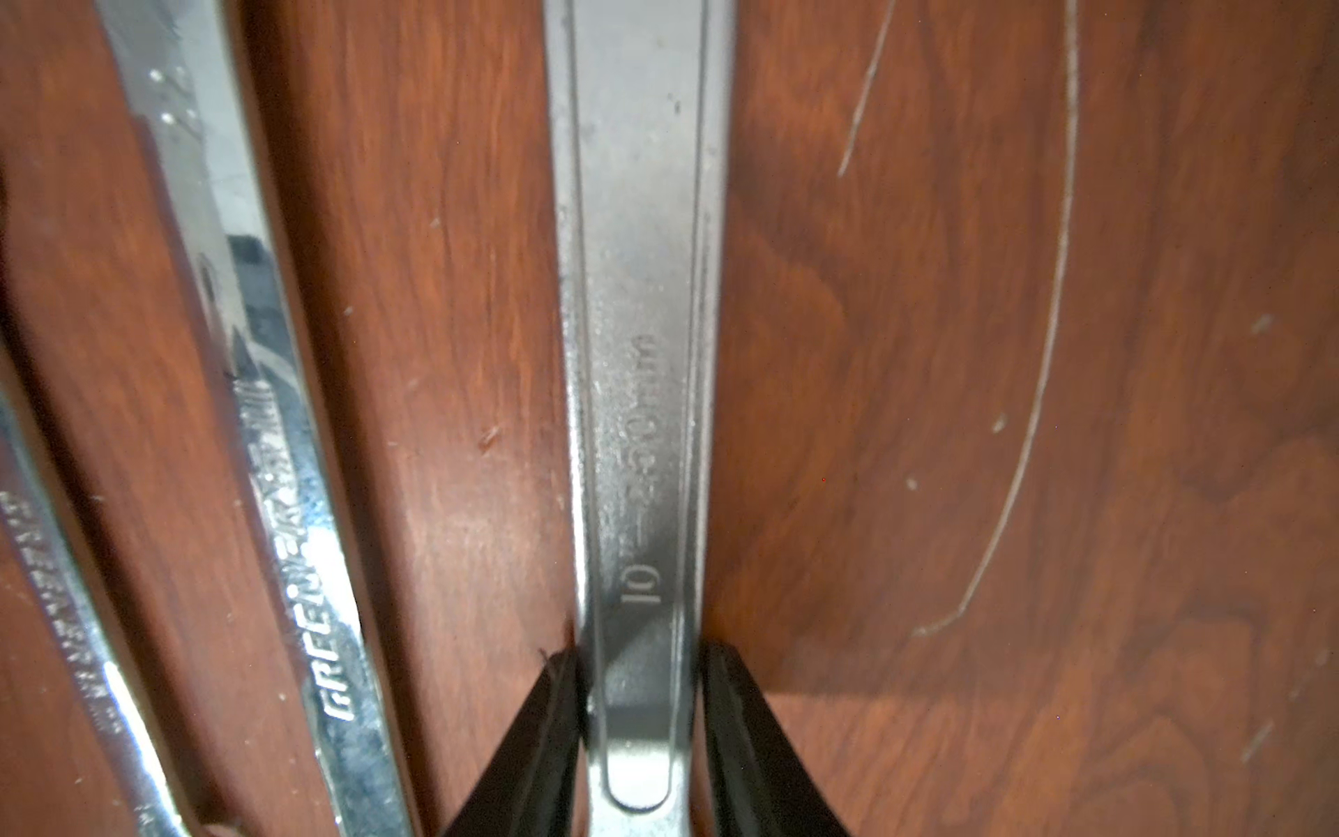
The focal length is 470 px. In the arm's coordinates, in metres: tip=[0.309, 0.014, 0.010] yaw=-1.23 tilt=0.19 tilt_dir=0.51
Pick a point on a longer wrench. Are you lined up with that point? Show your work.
Longer wrench: pixel (183, 82)
Spot straight below the gripper: (655, 681)
Error right in the picture ≈ -0.067 m
Error up in the picture ≈ 0.098 m
Picture right, in the arm's axes = (cos(yaw), sin(yaw)) = (cos(-1.23), sin(-1.23)) = (0.334, -0.942)
Picture up, in the arm's axes = (-sin(yaw), cos(yaw)) = (0.942, 0.334)
Move = error right · picture right + error up · picture up = -0.067 · (0.334, -0.942) + 0.098 · (0.942, 0.334) = (0.070, 0.096) m
Target = tip + move = (0.309, 0.014) + (0.070, 0.096) = (0.379, 0.110) m
Distance to move = √(0.070² + 0.096²) = 0.119 m
Lined up (within 0.02 m)? 0.119 ≥ 0.02, so no
